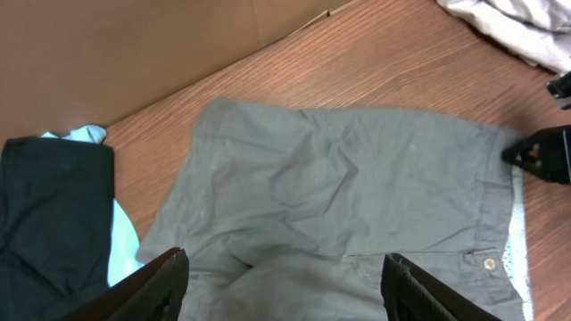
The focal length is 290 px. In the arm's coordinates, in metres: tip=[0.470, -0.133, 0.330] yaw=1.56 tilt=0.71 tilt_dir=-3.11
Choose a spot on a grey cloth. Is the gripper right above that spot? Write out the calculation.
Grey cloth: at (314, 191)
Spot straight below the gripper: (293, 243)
Error right in the image ≈ 0.031 m
Error up in the image ≈ 0.076 m
Image right, in the arm's axes = (cos(yaw), sin(yaw)) = (cos(1.56), sin(1.56)) = (0.011, 1.000)
Image up, in the arm's axes = (-sin(yaw), cos(yaw)) = (-1.000, 0.011)
Move = error right × image right + error up × image up = 0.031 × (0.011, 1.000) + 0.076 × (-1.000, 0.011) = (-0.076, 0.032) m
New position = tip + move = (0.470, -0.133) + (-0.076, 0.032) = (0.394, -0.101) m
Length of the move = √((-0.076)² + 0.032²) = 0.082 m
Lined up (within 0.02 m)? 0.082 ≥ 0.02, so no
